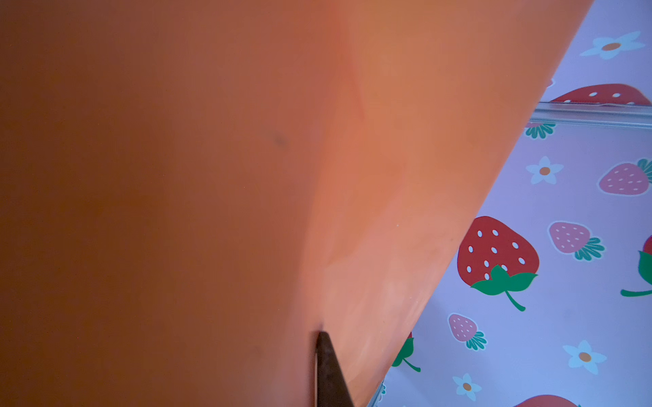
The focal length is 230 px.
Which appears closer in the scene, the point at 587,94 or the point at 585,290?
the point at 587,94

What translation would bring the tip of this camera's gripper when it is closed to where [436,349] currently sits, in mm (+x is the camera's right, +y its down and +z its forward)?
(346, 315, 560)

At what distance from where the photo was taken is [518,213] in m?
0.567

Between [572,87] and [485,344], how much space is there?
1.888ft

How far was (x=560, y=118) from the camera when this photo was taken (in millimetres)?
520

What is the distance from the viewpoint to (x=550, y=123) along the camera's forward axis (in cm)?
54.1

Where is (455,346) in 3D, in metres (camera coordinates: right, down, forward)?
(0.385, 0.346, 0.630)

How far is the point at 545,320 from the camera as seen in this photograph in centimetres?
53.4

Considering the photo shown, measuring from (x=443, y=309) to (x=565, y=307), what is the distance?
25.1cm

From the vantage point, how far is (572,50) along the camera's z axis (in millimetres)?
369

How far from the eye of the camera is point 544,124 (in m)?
0.546

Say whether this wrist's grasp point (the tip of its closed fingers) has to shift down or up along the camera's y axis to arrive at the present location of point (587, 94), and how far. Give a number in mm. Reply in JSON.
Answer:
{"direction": "up", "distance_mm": 276}

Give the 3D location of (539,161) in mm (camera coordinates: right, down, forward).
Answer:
(540, -117, 549)

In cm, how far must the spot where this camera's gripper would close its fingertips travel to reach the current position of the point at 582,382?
77.3

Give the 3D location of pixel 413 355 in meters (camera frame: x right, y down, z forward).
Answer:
(0.294, 0.401, 0.687)

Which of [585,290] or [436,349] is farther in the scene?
[436,349]

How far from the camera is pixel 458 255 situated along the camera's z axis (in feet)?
2.077

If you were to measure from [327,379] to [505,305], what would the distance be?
715mm

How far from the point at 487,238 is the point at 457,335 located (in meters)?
0.262

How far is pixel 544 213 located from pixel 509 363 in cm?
35.6

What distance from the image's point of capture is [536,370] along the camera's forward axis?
540 mm

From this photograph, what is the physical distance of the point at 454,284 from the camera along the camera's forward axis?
2.083 ft

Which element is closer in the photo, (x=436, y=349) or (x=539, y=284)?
(x=539, y=284)

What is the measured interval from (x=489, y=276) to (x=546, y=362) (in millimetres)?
203
